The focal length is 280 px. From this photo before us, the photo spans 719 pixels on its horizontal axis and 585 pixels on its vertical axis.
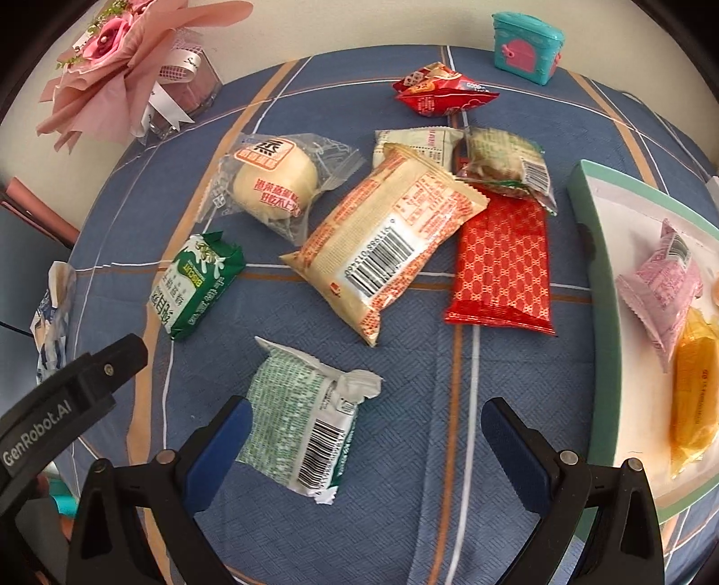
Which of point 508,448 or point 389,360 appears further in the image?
point 389,360

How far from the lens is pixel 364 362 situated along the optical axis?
5.52 inches

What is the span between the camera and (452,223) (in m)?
0.130

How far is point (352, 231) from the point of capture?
0.120 meters

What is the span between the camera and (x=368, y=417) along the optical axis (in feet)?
0.433

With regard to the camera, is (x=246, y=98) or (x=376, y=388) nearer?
(x=376, y=388)

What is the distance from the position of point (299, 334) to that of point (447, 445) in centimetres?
9.8

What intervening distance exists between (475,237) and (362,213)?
0.064m

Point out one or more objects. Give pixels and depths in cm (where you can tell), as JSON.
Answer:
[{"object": "pink crinkled packet", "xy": [661, 288]}, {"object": "blue plaid tablecloth", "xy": [449, 405], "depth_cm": 12.6}, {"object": "pale green torn-top packet", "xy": [301, 423], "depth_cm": 11.0}, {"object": "yellow translucent bag", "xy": [694, 396]}]

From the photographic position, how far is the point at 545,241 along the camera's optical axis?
13.1cm

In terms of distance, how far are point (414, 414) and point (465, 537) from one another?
77 mm

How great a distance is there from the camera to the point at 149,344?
0.171 m

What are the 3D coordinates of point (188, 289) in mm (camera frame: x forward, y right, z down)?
(147, -109, -17)

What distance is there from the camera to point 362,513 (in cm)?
11.7

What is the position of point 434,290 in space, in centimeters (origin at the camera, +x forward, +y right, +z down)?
(14.4, 3.8, -1.4)

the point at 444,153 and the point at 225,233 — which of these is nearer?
the point at 444,153

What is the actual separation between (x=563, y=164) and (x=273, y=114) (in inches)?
11.02

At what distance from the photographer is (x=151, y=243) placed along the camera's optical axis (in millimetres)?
204
